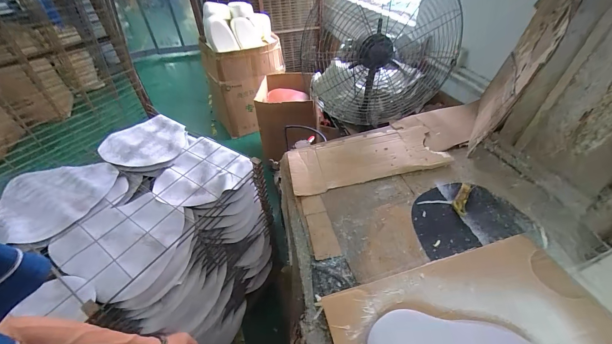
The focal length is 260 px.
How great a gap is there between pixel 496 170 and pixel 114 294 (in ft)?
4.09

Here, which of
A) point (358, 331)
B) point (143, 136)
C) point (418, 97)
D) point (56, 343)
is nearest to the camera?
point (56, 343)

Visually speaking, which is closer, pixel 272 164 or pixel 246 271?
pixel 246 271

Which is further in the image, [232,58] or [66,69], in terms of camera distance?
[232,58]

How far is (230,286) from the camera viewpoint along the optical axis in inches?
40.97

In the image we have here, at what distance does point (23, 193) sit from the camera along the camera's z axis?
0.86 meters

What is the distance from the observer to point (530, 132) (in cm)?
89.6

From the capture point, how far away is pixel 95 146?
1.07 meters

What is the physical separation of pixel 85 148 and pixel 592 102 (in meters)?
1.73

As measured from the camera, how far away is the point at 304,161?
1068 millimetres

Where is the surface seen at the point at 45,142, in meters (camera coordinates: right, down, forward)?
(-0.942, -0.105, 0.940)

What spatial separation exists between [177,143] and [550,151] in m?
1.33

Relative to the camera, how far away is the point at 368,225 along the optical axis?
82.1 cm

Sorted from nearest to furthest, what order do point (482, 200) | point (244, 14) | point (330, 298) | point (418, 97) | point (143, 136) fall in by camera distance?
point (330, 298) < point (482, 200) < point (143, 136) < point (418, 97) < point (244, 14)

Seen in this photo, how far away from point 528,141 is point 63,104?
166.1cm

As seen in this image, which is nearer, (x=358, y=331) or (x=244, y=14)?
(x=358, y=331)

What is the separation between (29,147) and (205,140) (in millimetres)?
585

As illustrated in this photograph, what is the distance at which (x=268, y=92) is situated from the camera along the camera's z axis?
7.026 feet

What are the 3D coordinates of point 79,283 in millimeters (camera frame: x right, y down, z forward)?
(-576, 283, 661)

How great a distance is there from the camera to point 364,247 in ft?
2.54

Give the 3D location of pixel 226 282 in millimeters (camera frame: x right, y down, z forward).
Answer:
(-314, 437, 1023)

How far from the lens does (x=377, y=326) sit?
0.59 m

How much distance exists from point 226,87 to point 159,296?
182.5 centimetres
